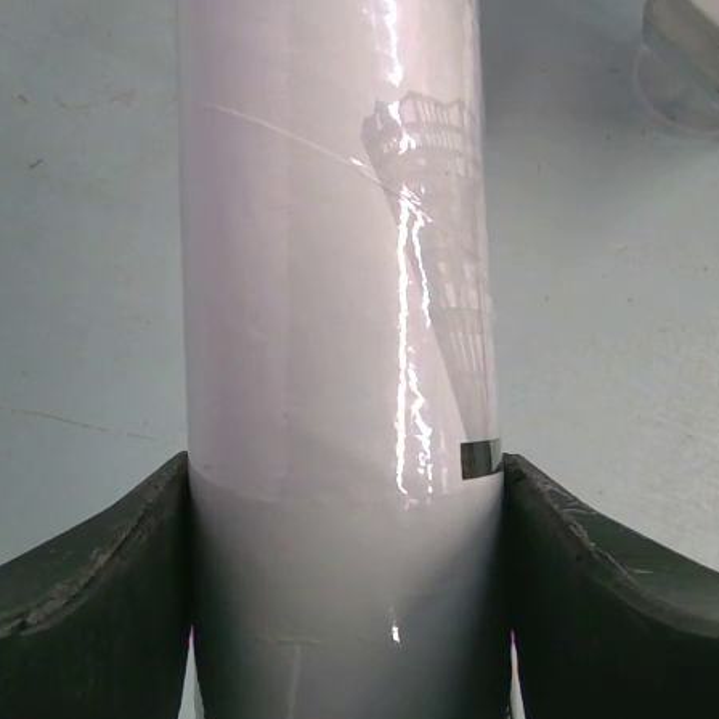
- In this image, is the tube located at (318, 239) less than 2.7 centimetres from the tips of the fingers? Write 1 for yes and 0 for no.
- 0
